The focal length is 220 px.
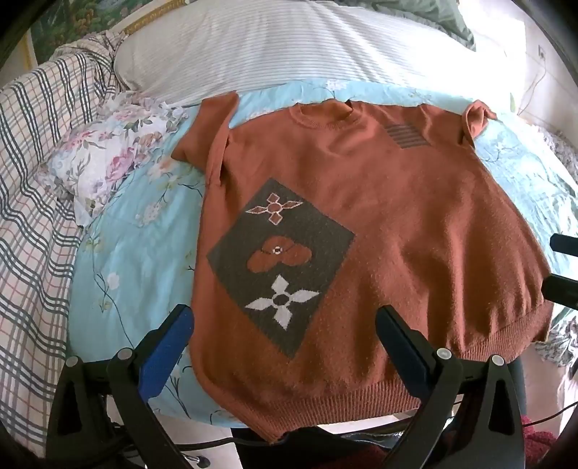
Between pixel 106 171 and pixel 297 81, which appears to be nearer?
pixel 106 171

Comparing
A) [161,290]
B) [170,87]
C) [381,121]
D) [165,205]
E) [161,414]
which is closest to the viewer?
[161,414]

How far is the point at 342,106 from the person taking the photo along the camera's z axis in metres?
0.427

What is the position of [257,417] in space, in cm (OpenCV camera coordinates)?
(-2.5, 16.0, 15.7)

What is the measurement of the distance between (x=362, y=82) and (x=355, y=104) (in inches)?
7.16

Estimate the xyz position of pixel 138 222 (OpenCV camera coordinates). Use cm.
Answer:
(-25.3, -3.4, 32.6)

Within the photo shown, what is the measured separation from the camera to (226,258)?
0.850 feet

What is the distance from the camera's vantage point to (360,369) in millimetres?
163

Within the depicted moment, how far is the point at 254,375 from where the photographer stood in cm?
17.4

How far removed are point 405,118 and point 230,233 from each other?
460 millimetres

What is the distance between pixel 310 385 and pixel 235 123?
538 mm

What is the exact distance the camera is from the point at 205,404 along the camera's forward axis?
165 millimetres

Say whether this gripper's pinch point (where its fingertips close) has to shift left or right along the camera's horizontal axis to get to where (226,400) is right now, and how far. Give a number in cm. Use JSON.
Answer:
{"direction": "left", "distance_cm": 5.4}

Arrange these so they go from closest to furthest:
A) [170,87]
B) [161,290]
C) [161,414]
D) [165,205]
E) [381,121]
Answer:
1. [161,414]
2. [161,290]
3. [165,205]
4. [381,121]
5. [170,87]

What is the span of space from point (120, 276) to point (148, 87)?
604 millimetres

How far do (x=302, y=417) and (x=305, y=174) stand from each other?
0.968 ft

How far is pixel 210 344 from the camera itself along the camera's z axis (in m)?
0.197

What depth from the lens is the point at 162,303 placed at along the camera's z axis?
0.229m

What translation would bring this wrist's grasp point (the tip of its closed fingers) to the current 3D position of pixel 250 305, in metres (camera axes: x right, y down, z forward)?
(-0.034, 0.030, 0.088)

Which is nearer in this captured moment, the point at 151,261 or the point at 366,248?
the point at 366,248

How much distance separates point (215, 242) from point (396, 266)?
0.218m

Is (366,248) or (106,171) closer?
(366,248)

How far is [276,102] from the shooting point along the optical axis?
51.9 centimetres

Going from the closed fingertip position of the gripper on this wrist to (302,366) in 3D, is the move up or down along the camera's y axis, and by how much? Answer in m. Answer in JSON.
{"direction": "down", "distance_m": 0.075}

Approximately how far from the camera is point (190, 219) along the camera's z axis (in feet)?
1.033

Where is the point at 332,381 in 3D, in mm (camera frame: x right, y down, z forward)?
(41, 119, 161)

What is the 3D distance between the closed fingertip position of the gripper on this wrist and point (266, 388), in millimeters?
103
